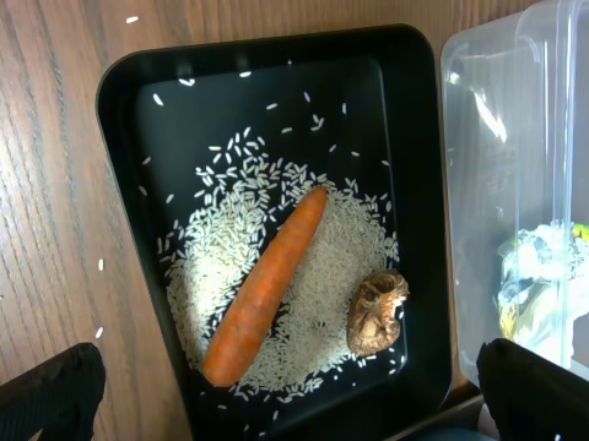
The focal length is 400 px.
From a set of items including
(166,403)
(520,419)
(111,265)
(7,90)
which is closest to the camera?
(520,419)

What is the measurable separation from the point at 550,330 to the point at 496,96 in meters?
0.201

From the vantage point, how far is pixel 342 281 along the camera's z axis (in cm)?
28.2

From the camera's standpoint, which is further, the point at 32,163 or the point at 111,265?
the point at 111,265

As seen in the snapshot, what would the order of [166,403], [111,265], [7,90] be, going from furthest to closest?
[166,403] > [111,265] > [7,90]

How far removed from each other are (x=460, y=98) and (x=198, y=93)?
191 mm

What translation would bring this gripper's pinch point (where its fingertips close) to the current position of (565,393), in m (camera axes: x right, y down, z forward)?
(0.048, -0.004, -0.027)

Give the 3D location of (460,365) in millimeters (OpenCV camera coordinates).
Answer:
(150, 132, 360)

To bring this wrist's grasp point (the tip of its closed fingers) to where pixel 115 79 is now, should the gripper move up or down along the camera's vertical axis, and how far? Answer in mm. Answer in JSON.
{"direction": "up", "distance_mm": 99}

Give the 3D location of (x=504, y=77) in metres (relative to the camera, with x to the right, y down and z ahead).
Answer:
(0.161, -0.110, 0.304)

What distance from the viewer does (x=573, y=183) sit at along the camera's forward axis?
37.4 cm

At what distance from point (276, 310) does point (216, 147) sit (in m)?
0.105

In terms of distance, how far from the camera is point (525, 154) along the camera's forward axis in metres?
0.330

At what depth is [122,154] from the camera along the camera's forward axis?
0.206 m

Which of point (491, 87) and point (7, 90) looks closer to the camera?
point (7, 90)

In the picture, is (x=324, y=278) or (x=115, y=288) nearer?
(x=115, y=288)

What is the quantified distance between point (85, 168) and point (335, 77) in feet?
0.509

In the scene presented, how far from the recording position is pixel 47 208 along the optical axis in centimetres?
20.4

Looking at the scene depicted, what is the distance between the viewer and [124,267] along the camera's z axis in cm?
22.6

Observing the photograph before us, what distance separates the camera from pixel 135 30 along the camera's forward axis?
0.203m

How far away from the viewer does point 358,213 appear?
0.277 metres

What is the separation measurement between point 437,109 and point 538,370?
0.195 m

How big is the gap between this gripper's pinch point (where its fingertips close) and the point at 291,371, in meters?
0.201

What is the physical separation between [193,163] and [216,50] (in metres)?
0.064

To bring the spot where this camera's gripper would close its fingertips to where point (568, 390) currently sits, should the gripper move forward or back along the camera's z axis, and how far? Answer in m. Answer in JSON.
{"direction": "back", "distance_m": 0.028}

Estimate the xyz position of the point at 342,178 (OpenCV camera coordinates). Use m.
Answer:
(0.032, -0.028, 0.267)

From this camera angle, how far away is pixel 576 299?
32.0 cm
